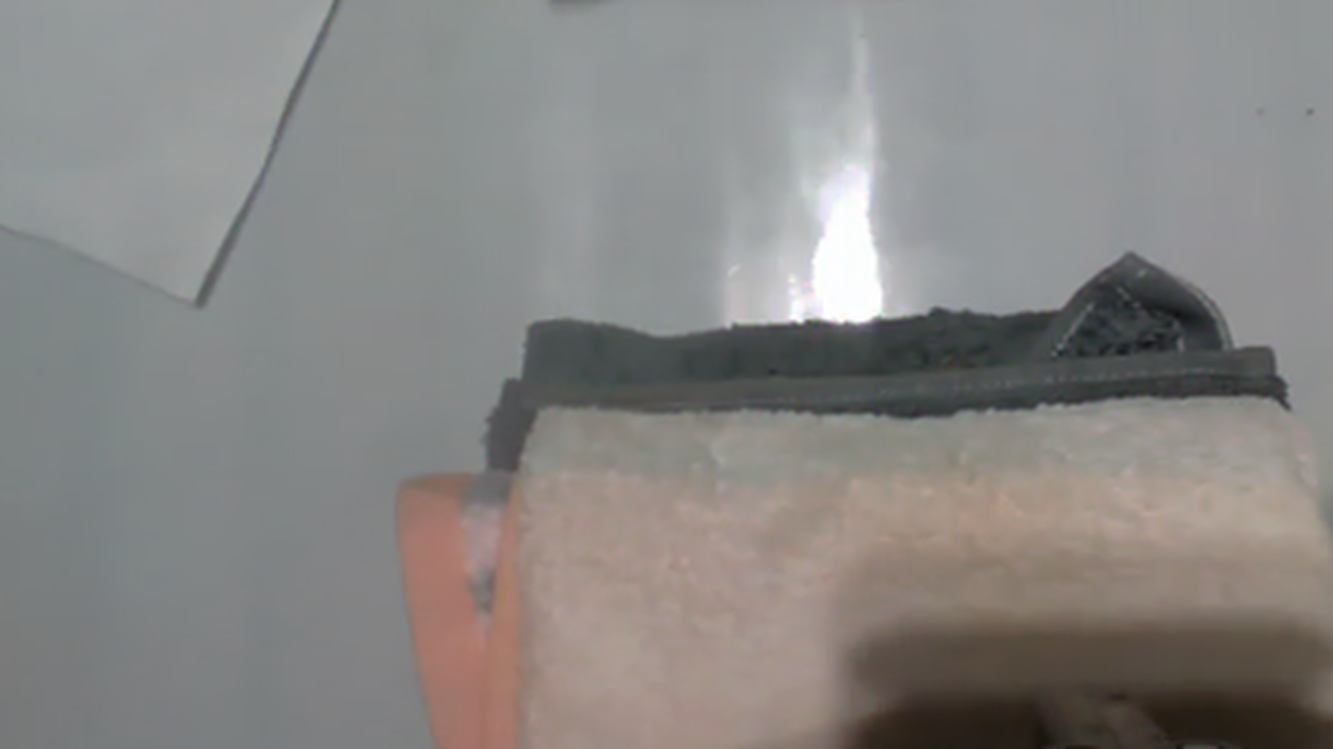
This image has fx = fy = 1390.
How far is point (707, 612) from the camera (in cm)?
27.5
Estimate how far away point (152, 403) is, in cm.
36.5
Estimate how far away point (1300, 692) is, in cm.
27.2
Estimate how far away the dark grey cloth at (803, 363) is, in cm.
31.6
